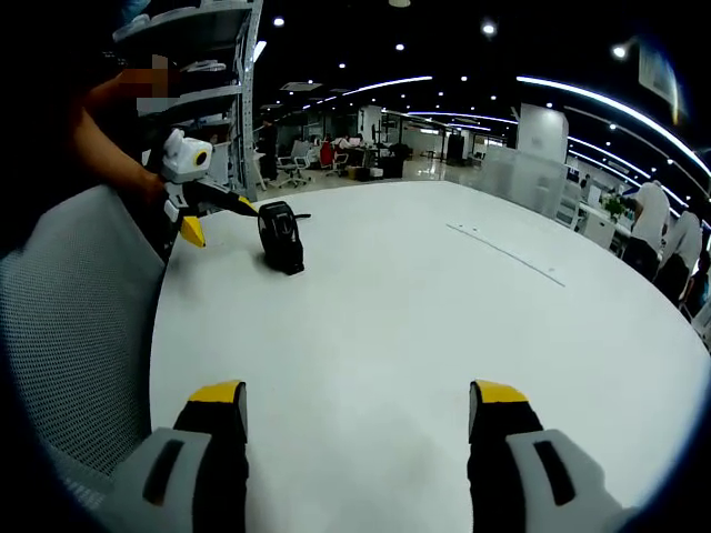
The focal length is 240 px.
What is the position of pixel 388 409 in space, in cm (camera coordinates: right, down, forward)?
(2.2, 10.4, 15.8)

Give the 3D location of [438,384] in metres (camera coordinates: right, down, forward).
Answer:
(0.066, 0.094, 0.176)

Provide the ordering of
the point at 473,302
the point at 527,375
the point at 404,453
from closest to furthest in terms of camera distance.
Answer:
the point at 404,453, the point at 527,375, the point at 473,302

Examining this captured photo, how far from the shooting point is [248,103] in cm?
76.6

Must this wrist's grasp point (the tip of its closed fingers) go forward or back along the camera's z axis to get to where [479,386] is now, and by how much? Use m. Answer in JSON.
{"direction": "back", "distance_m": 0.030}

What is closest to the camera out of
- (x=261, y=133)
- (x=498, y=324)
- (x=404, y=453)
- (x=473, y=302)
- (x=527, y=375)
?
(x=404, y=453)

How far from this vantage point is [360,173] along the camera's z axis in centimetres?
435.6

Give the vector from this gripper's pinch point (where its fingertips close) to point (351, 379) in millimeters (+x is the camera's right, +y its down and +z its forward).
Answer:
(-11, 26, 56)

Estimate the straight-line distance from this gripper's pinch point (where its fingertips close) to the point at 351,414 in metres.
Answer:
0.053

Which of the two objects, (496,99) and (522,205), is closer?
(522,205)

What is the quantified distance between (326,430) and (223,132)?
57.72 inches

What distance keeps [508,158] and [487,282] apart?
3.105 feet

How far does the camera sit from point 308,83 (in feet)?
12.583

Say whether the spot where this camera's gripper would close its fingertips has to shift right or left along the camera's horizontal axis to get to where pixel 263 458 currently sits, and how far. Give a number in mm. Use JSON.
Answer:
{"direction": "left", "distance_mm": 71}

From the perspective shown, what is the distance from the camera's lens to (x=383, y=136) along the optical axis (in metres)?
4.991

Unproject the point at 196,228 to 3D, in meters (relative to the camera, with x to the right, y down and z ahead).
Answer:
(-0.205, -0.057, 0.238)

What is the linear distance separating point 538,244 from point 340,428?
1.899 ft

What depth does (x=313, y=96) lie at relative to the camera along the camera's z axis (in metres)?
4.617

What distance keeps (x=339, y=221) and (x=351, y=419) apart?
1.333 ft

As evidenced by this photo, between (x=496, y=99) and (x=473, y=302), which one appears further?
(x=496, y=99)

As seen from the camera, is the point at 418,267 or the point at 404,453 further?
the point at 418,267

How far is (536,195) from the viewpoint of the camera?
0.782 metres

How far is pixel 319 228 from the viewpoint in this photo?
455mm

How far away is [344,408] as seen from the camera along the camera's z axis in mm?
159

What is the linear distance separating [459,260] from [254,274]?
0.317 m

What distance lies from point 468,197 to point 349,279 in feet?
2.357

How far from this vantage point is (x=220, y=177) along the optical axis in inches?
43.22
